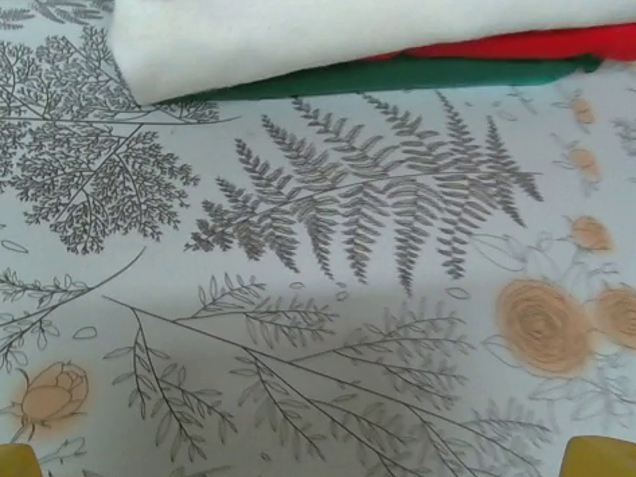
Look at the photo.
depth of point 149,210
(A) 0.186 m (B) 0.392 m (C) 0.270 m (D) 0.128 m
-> A
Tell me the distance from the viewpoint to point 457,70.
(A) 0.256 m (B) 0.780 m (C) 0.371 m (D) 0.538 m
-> A
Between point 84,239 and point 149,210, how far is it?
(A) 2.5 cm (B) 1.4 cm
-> A
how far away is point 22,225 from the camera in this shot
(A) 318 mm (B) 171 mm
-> B
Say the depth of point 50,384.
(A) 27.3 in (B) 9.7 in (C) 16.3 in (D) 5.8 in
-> D
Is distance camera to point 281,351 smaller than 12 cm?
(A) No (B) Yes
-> A
